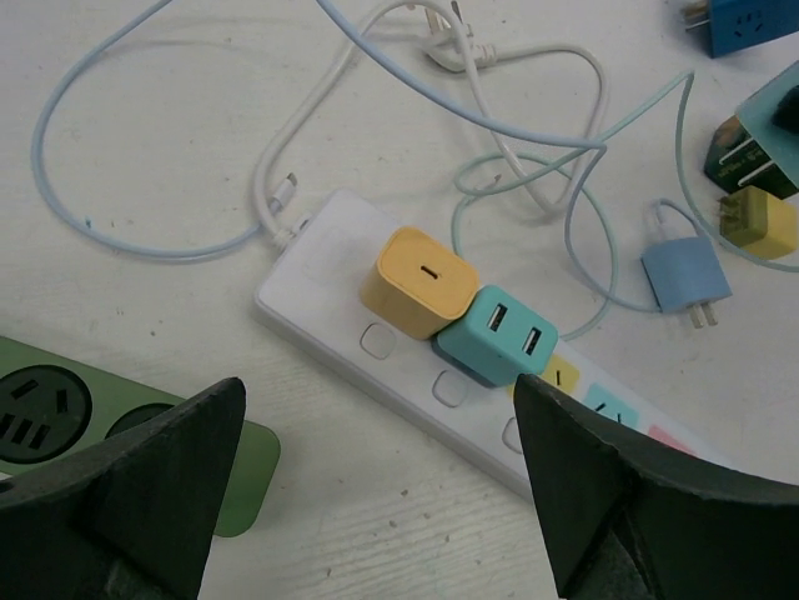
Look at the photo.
the green power strip side relative to gripper (left/right) ... left
axial distance tip to the light blue plug near [501, 340] ... 4 cm
the light blue plug near [501, 340] L/R ... right
the green power strip depth estimate ... 18 cm
